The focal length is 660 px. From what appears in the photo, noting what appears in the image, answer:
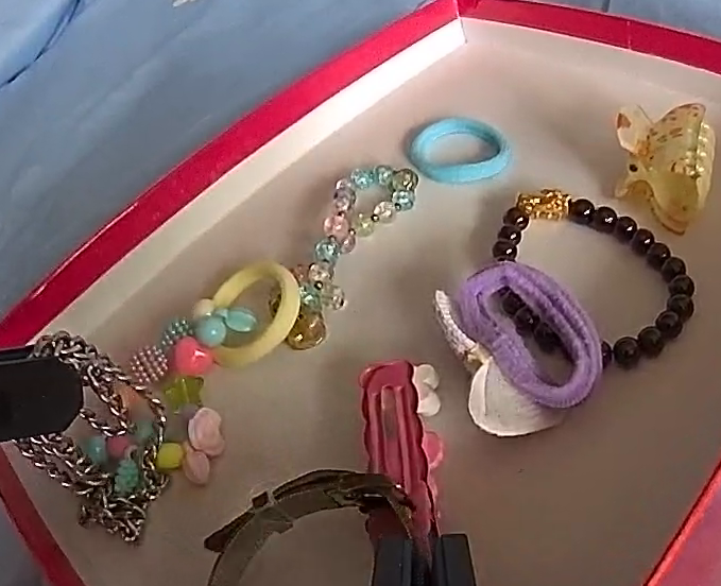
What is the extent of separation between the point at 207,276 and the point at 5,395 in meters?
0.106

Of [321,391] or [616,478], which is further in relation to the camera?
[321,391]

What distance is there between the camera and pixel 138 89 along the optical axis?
0.432 m

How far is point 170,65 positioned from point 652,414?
1.362ft

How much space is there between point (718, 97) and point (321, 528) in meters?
0.224

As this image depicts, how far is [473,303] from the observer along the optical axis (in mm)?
173

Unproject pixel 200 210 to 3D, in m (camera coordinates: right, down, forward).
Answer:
(-0.064, -0.034, 0.254)

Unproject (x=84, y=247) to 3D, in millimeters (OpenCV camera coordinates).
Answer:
(-102, -19, 227)

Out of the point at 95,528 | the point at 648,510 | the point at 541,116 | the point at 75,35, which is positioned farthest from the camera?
the point at 75,35

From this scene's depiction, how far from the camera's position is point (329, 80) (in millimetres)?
276

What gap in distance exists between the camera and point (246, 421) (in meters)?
0.184

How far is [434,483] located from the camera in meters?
0.151

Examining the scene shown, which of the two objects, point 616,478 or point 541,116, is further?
point 541,116

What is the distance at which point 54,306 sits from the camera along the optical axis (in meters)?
0.223

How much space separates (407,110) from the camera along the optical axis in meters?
0.282

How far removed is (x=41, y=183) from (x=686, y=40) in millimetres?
372

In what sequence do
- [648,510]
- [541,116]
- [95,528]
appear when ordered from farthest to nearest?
[541,116] > [95,528] > [648,510]

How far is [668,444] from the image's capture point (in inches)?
5.52

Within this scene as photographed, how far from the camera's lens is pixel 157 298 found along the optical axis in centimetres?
23.6

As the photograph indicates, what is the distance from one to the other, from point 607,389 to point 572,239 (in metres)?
0.060

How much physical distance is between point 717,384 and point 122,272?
0.205 m

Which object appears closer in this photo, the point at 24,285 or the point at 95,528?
the point at 95,528

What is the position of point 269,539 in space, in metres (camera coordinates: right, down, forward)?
(-0.024, 0.061, 0.153)
